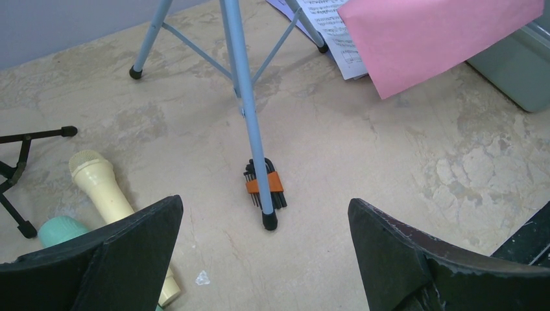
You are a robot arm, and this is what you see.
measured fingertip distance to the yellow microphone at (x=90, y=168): 0.32 m
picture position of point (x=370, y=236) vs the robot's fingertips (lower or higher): lower
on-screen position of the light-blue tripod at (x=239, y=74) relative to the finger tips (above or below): above
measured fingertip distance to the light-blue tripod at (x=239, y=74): 0.18 m
